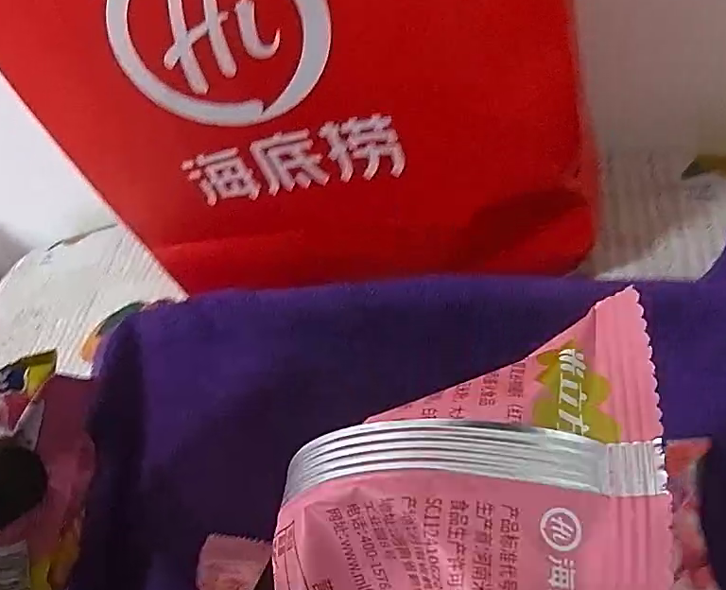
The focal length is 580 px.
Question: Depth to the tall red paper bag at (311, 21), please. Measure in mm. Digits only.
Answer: 175

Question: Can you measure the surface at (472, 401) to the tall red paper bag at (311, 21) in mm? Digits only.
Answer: 143

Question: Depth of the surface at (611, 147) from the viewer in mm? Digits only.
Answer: 312

